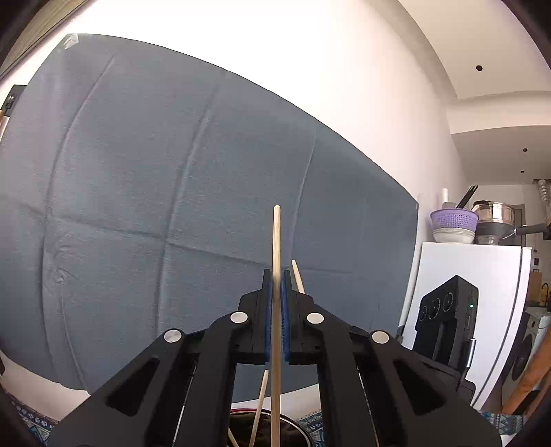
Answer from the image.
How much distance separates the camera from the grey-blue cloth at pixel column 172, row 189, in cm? 26 centimeters
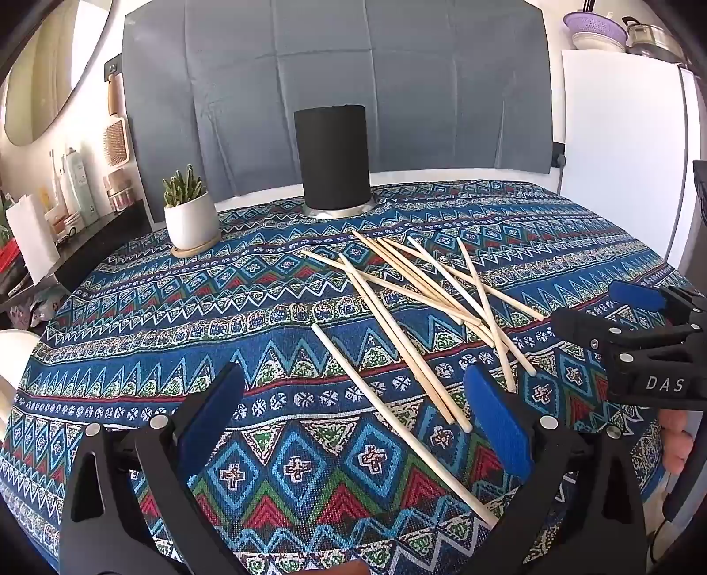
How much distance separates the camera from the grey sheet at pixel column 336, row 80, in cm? 46 centimeters
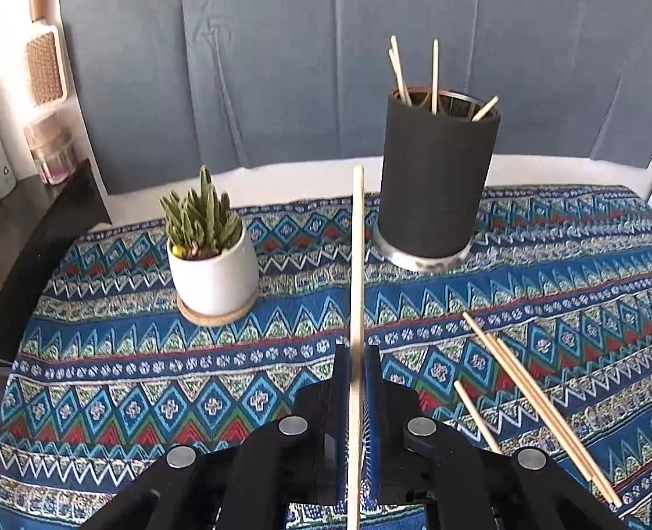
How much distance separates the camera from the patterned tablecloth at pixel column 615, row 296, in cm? 32 centimeters
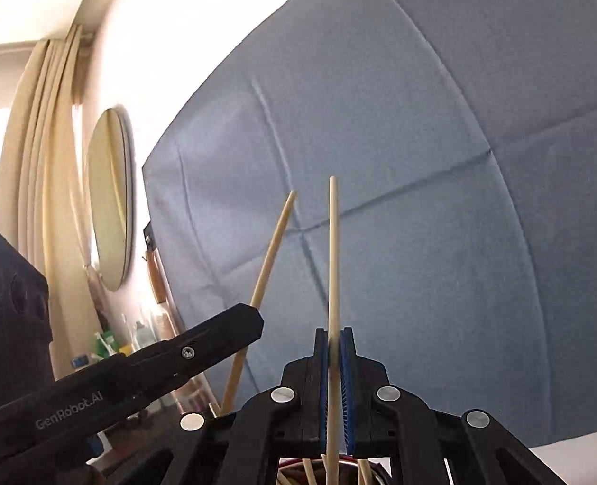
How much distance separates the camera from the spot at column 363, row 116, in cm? 26 centimeters
